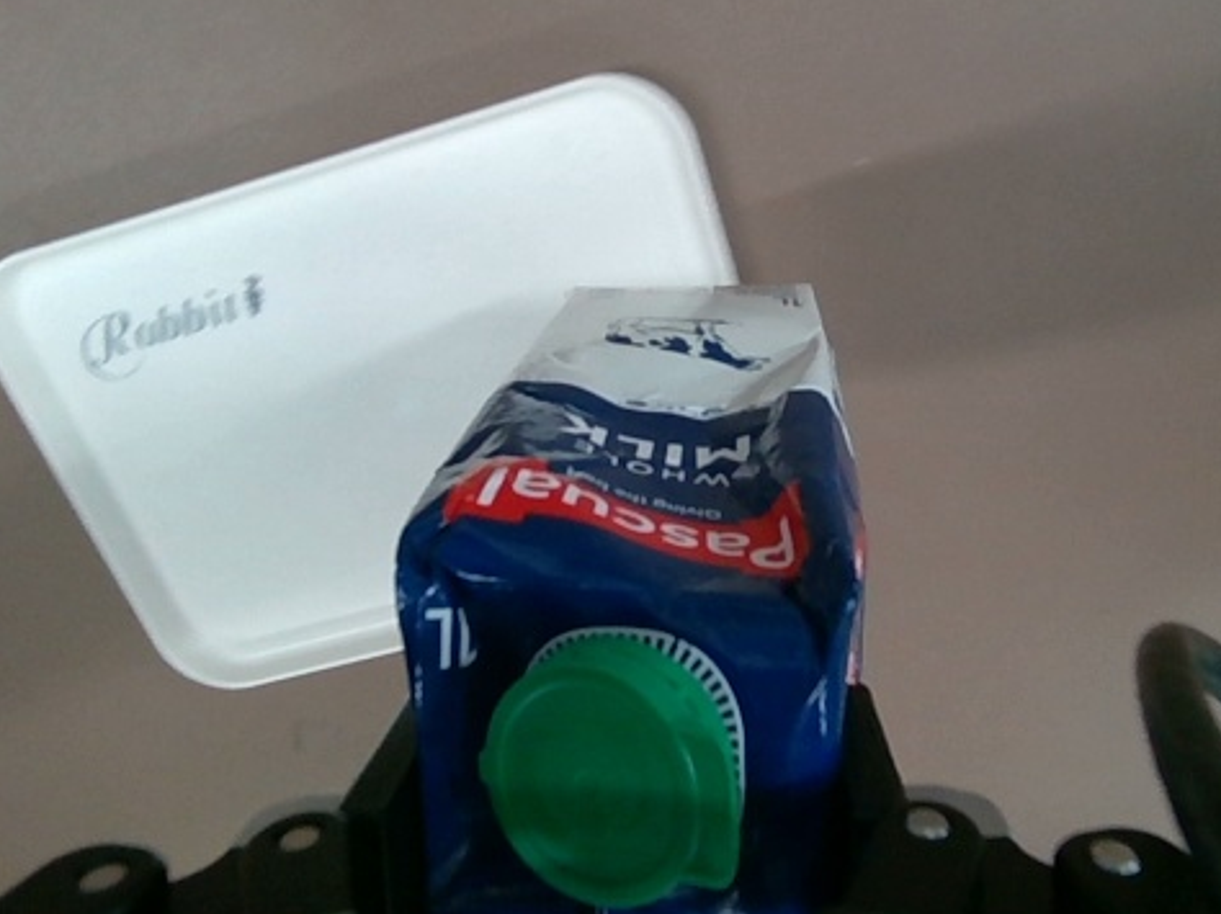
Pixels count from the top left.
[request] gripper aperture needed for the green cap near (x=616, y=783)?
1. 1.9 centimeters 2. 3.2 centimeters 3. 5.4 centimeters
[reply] 2.
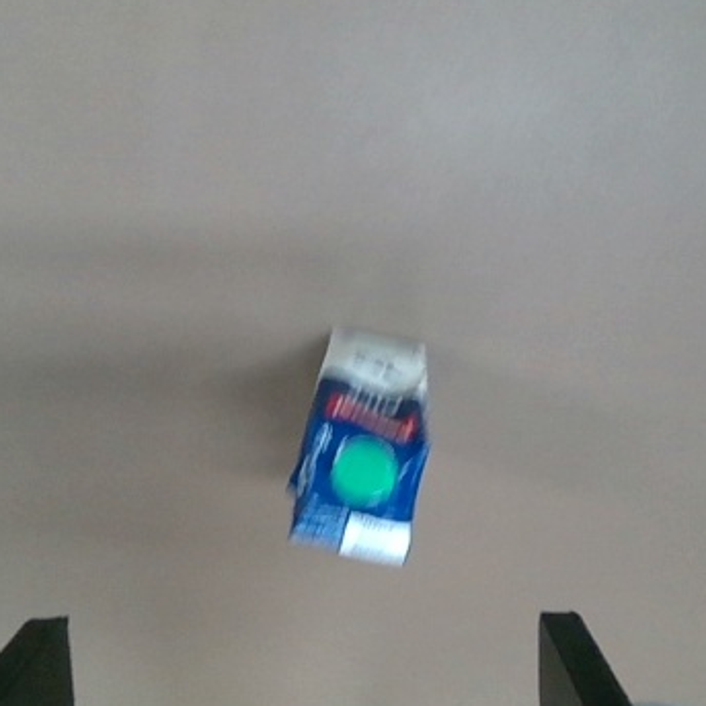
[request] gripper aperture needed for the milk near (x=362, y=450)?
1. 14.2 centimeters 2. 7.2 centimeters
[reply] 2.
